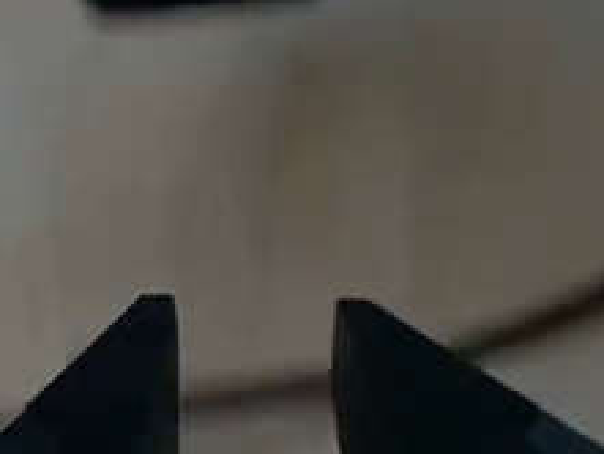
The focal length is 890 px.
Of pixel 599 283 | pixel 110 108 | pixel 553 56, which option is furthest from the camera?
pixel 110 108

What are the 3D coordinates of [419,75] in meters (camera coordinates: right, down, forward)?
(0.024, -0.032, 0.190)

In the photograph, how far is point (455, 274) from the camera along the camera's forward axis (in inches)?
6.52

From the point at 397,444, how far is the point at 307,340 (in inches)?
3.34

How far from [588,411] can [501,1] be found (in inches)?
3.53

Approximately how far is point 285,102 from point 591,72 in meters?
0.062

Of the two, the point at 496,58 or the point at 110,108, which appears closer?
the point at 496,58

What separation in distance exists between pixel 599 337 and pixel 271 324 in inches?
2.23

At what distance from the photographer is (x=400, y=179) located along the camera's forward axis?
0.179 m

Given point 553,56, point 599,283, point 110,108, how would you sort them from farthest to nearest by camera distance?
point 110,108 > point 553,56 > point 599,283

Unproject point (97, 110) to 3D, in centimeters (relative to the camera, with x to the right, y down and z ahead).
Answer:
(-5.1, -2.9, 21.6)

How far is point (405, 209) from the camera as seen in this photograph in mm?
176

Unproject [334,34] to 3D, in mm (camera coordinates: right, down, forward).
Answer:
(7, -44, 204)

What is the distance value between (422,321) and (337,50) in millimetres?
69

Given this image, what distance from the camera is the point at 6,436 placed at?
0.223 ft

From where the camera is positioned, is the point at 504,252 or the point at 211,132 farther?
the point at 211,132

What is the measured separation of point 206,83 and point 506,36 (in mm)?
68

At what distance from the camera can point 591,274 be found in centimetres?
15.7

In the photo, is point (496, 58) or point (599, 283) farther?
point (496, 58)

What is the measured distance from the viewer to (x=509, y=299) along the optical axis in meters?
0.159

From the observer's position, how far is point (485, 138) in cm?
17.8

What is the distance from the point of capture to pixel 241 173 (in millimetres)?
192

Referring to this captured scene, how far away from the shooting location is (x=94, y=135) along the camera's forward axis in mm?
212
